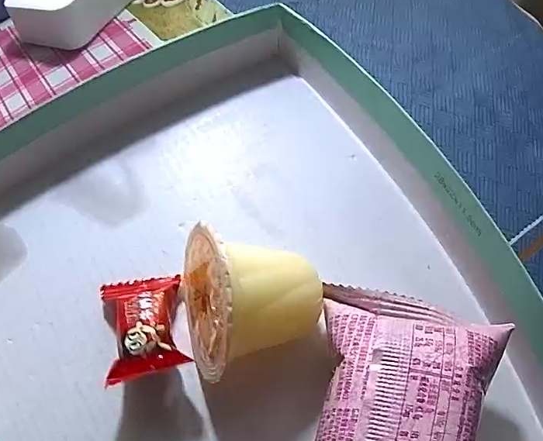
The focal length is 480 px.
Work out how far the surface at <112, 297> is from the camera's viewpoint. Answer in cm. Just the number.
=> 15.5
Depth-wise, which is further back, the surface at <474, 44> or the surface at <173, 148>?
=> surface at <474, 44>
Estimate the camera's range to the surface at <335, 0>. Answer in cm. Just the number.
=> 25.0
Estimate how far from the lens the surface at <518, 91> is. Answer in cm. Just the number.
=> 22.5
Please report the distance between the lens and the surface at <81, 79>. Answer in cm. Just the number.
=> 22.1
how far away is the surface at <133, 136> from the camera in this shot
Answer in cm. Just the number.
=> 19.8
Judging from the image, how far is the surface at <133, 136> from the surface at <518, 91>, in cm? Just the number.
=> 19.6
